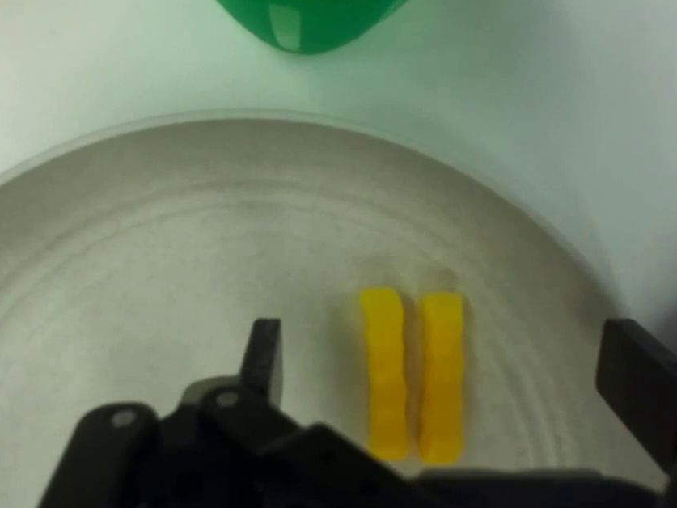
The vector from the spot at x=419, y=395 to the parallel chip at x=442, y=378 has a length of 1 centimetre.
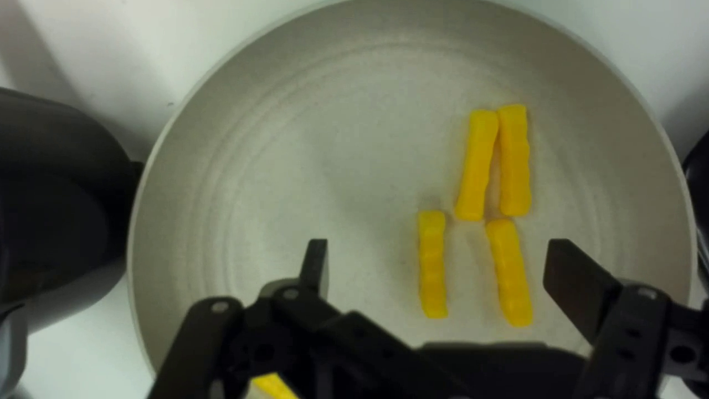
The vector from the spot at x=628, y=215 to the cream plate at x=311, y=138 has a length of 15 centimetres.
